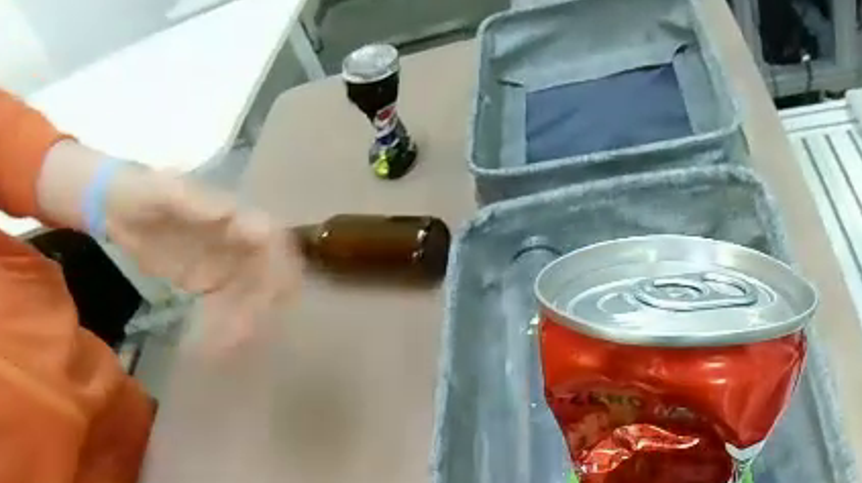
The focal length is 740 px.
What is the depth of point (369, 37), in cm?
299.1
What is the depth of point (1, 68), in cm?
149.2
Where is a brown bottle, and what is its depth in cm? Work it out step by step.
Location: (369, 247)
Edges: (370, 277), (372, 216)
Apparent size = sqrt((372 - 370)**2 + (277 - 216)**2) = 61 px
Real size ~ 5.5 cm
Depth = focal length * real size / apparent size = 740 * 5.5 / 61 = 66.7 cm
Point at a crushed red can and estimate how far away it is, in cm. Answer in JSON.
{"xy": [673, 341], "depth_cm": 11.5}
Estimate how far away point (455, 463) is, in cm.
42.0
